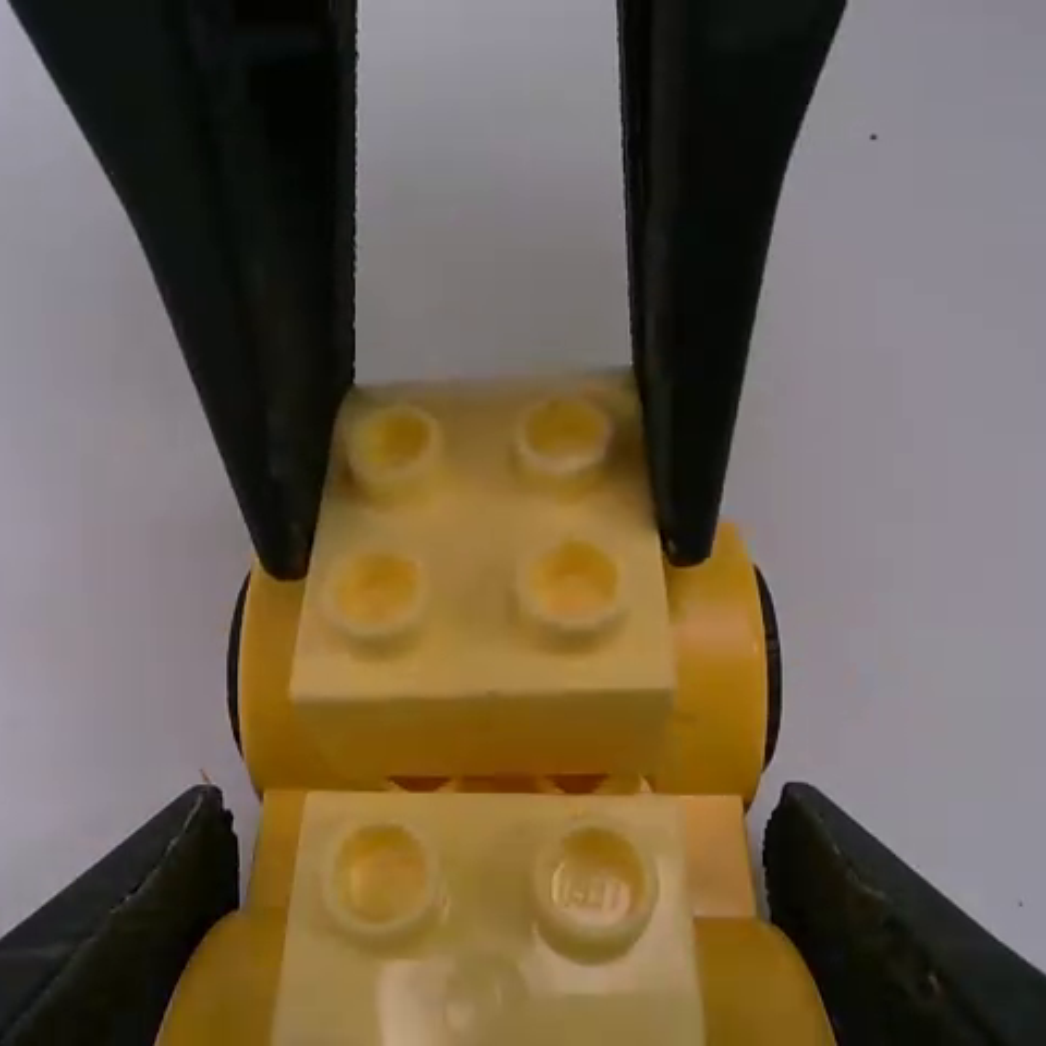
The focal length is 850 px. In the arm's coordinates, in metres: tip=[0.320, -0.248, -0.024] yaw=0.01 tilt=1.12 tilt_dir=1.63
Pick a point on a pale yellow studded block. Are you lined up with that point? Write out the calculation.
Pale yellow studded block: pixel (487, 959)
Spot straight below the gripper: (482, 839)
Gap right in the picture ≈ 0.004 m
Gap up in the picture ≈ -0.017 m
Picture right, in the arm's axes = (cos(yaw), sin(yaw)) = (cos(0.01), sin(0.01)) = (1.000, 0.010)
Picture up, in the arm's axes = (-sin(yaw), cos(yaw)) = (-0.010, 1.000)
Move = gap right × picture right + gap up × picture up = 0.004 × (1.000, 0.010) + (-0.017) × (-0.010, 1.000) = (0.004, -0.017) m
New position = tip + move = (0.320, -0.248) + (0.004, -0.017) = (0.324, -0.265) m
Distance to move = √(0.004² + (-0.017)²) = 0.017 m
Lined up (within 0.02 m)? 0.017 < 0.02, so yes
